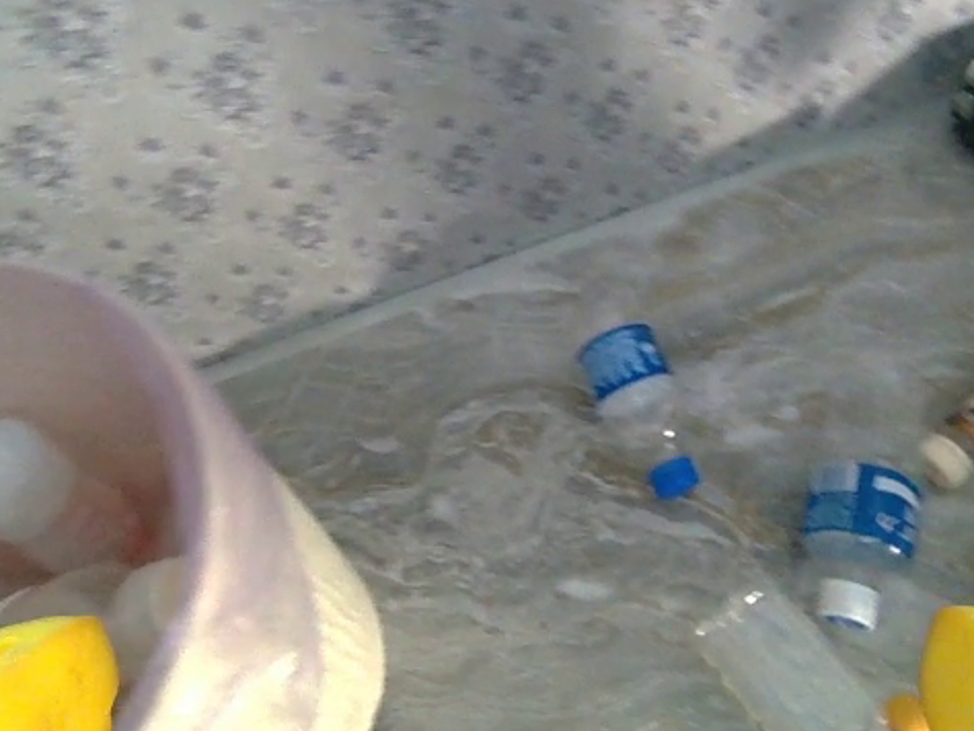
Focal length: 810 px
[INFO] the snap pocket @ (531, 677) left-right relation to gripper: No snap pocket visible
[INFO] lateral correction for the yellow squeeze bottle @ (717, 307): Not found
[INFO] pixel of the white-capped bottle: (19, 487)
